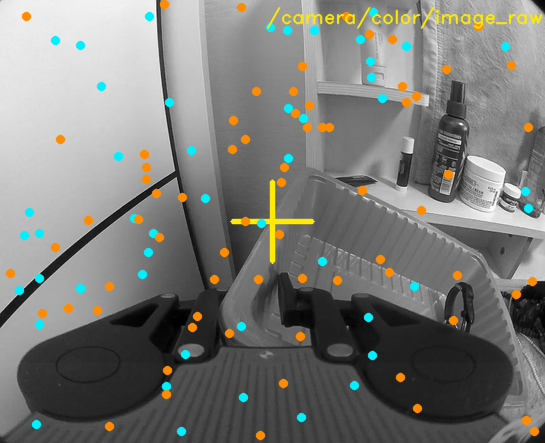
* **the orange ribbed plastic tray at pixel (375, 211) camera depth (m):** 0.249
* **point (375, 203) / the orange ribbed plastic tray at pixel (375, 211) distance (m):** 0.009
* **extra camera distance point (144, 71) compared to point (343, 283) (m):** 0.046
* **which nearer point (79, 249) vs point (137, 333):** point (137, 333)
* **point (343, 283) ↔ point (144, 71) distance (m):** 0.346
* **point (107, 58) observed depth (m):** 0.205
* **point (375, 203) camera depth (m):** 0.246
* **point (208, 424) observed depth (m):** 0.036
